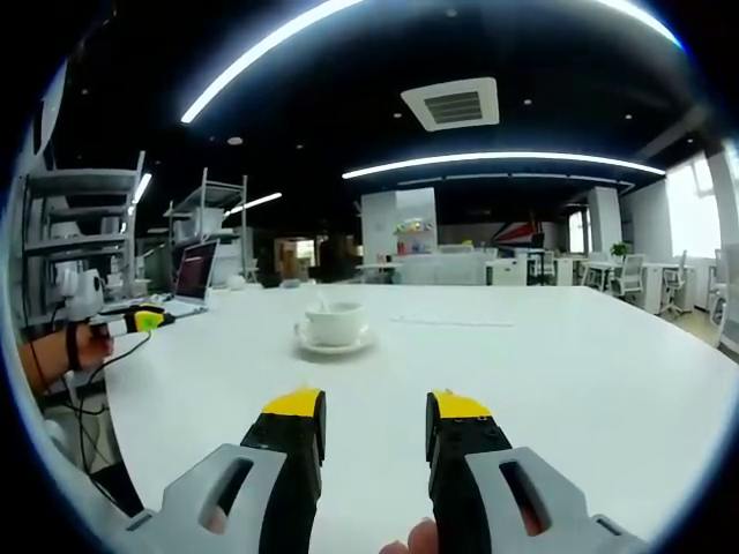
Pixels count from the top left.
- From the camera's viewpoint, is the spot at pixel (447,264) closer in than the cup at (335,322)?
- no
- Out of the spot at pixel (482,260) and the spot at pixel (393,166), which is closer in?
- the spot at pixel (482,260)
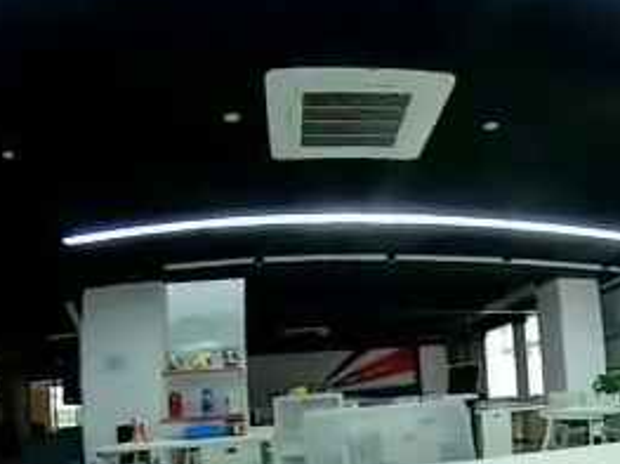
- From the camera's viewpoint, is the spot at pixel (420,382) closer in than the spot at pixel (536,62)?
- no
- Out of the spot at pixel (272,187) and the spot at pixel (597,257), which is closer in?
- the spot at pixel (272,187)
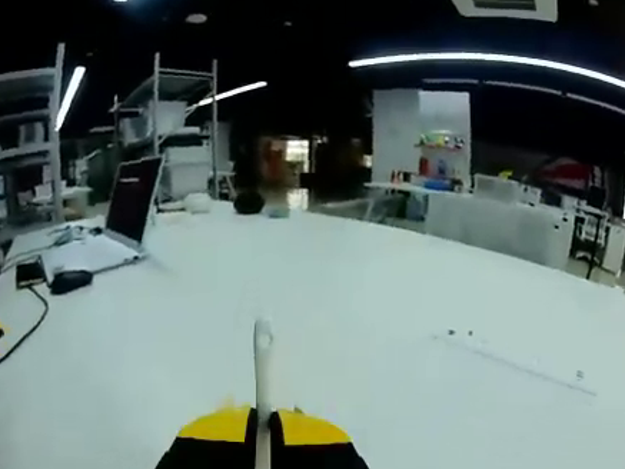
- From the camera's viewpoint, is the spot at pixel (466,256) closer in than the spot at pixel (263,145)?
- yes
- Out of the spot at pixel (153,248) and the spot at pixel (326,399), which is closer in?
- the spot at pixel (326,399)
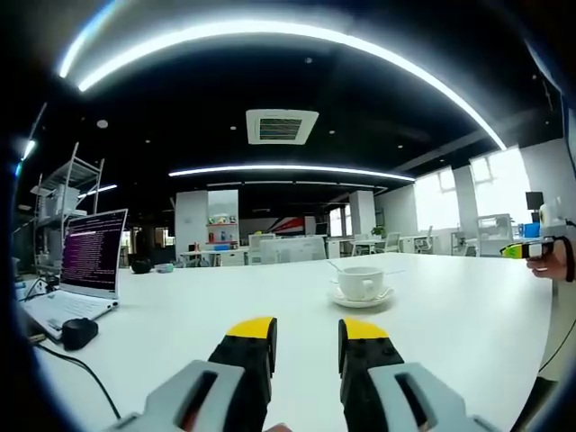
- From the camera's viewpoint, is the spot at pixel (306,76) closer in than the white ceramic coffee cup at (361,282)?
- no
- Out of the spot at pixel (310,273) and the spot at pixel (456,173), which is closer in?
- the spot at pixel (310,273)
